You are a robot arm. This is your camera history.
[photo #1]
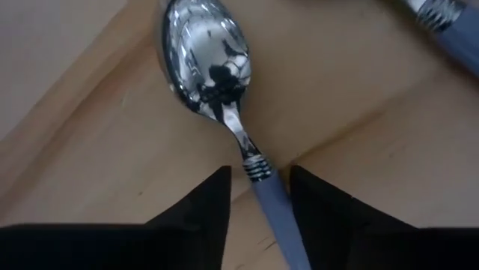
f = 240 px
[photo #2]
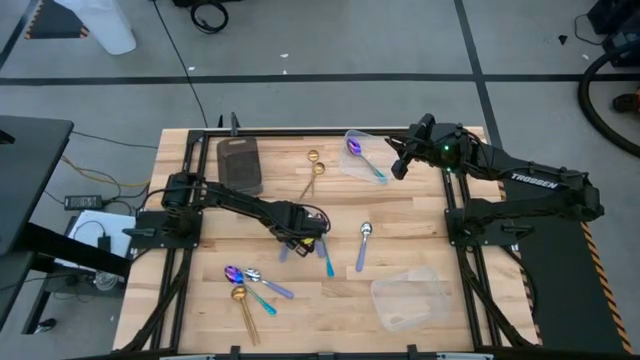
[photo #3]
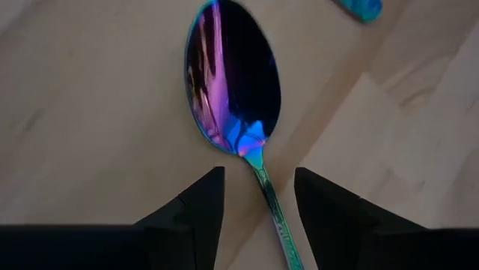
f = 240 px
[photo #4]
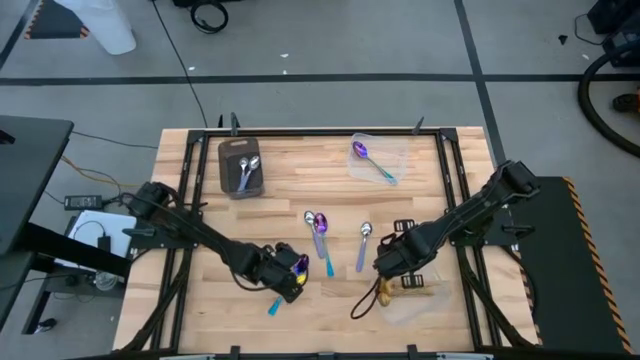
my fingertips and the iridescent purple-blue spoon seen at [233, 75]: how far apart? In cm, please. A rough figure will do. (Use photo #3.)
5 cm

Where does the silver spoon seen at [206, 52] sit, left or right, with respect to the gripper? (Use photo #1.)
Left

